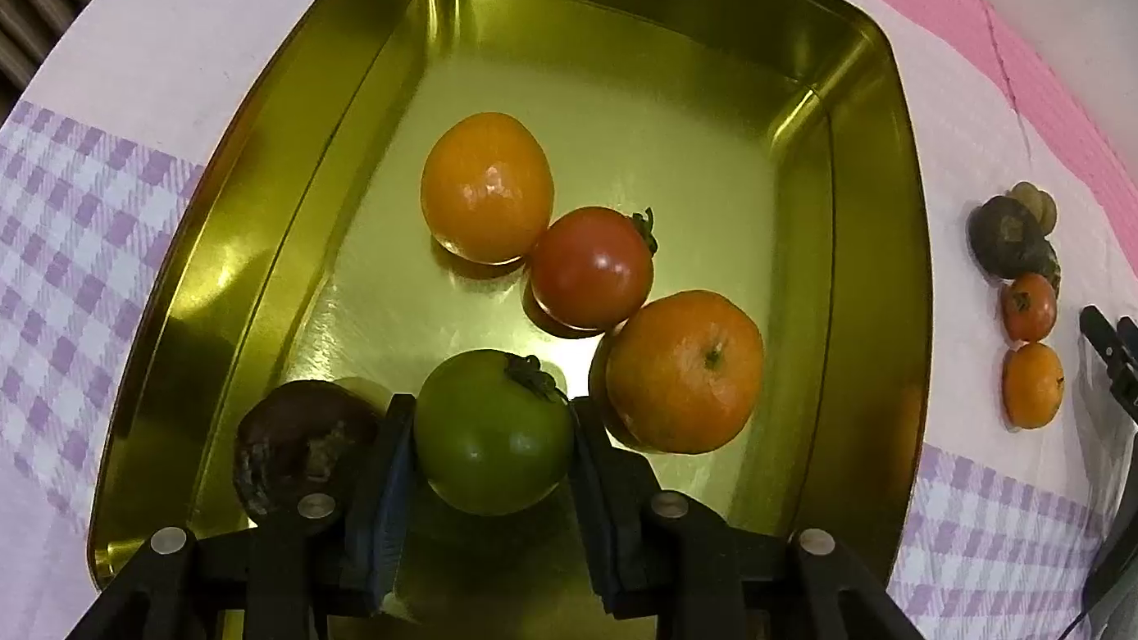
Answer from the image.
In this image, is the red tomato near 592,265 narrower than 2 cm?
nope
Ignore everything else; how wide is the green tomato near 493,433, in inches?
1.3 in
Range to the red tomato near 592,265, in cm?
11.9 cm
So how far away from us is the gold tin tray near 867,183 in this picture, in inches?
5.3 in
